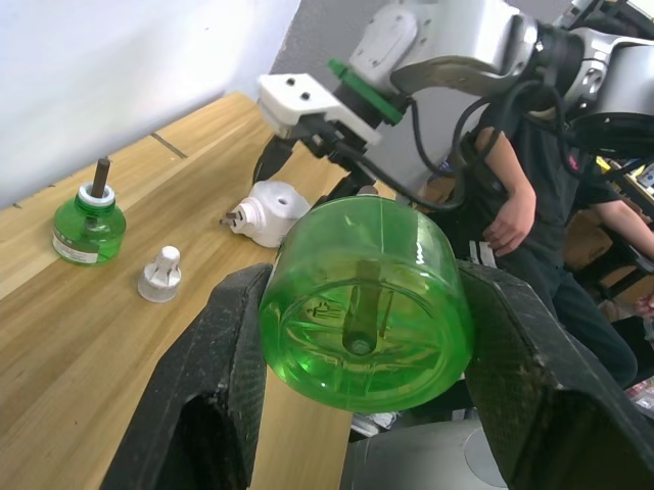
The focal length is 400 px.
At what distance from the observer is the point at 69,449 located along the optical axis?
0.675 ft

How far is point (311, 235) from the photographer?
0.296 feet

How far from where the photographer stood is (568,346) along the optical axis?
61 mm

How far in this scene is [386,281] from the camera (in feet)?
0.247

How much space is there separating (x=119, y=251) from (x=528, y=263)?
976 mm

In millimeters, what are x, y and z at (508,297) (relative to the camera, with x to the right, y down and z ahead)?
(33, 10, 73)

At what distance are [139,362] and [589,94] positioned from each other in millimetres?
365

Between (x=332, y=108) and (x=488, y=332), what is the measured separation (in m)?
0.241

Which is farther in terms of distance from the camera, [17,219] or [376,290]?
[17,219]

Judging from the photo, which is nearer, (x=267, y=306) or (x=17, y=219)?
(x=267, y=306)

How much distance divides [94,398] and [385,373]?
0.209m

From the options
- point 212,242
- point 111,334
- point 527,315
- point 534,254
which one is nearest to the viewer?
point 527,315

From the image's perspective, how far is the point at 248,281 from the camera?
0.087 meters

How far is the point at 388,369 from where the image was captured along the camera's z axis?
3.47 inches

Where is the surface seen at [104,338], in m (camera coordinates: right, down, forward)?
(-0.139, 0.060, 0.250)

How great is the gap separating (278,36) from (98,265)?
1.760 ft

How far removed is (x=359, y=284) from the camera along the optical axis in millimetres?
76

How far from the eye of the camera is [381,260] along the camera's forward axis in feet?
0.246

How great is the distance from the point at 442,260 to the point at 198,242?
289mm

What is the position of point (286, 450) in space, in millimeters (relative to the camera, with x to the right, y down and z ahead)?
(-26, 138, 266)

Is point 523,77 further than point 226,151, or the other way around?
point 226,151

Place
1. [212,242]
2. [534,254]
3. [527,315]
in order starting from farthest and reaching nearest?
[534,254]
[212,242]
[527,315]

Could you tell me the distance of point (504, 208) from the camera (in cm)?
96.6
